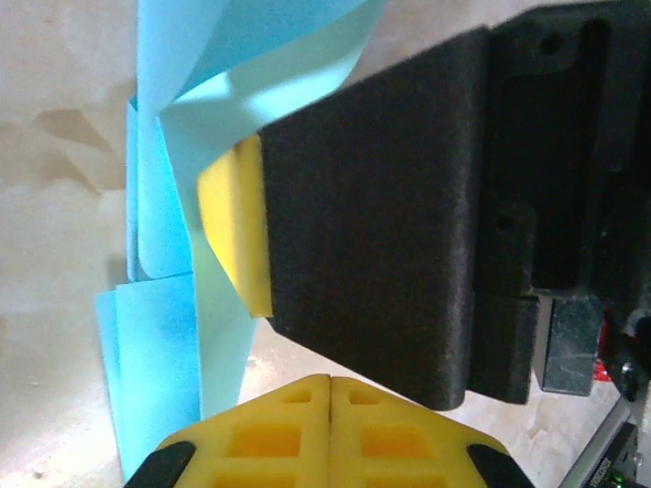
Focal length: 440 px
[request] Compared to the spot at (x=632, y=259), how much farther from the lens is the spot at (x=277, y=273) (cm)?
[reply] approximately 2.1 centimetres
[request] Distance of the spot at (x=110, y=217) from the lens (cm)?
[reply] approximately 10.6 centimetres
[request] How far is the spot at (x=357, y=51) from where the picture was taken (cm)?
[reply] approximately 15.6 centimetres
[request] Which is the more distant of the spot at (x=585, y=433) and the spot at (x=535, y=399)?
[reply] the spot at (x=585, y=433)
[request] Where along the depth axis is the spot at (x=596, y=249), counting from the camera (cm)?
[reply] approximately 6.3 centimetres
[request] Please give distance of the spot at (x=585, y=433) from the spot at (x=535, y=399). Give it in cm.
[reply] approximately 12.2 centimetres
